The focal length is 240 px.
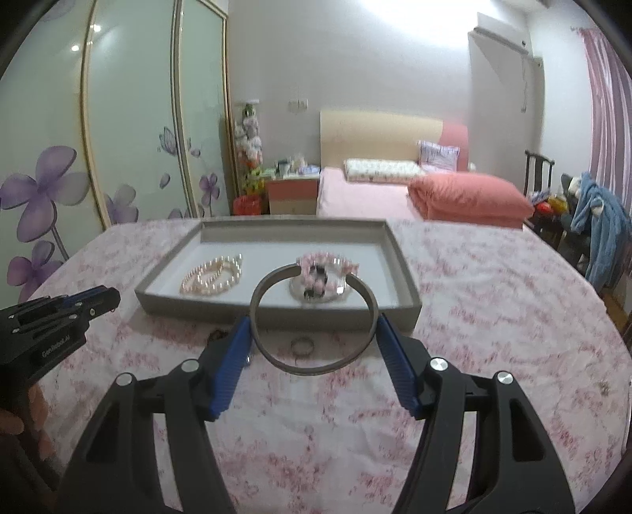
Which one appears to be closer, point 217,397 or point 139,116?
point 217,397

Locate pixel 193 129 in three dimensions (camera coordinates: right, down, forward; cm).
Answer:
(-90.1, -95.8, 145.6)

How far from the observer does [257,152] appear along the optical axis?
2041mm

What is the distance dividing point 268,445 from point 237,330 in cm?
11.2

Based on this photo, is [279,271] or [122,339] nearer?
[279,271]

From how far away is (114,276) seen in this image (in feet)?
1.06

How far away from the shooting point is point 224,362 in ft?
0.26

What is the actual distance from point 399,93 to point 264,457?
252.1 cm

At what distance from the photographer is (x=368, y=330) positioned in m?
0.23

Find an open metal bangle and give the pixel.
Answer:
(312, 366)

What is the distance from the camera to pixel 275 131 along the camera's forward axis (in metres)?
2.08

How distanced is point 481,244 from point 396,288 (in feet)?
0.79

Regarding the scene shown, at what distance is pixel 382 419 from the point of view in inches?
6.05

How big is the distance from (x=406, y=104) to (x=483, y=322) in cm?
233.1

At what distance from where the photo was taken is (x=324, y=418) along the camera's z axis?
0.522 feet

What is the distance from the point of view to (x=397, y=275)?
30.0 centimetres

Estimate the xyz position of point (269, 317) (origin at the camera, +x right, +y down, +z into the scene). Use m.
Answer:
(-0.044, 0.057, 0.229)

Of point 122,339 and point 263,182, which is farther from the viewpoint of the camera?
point 263,182
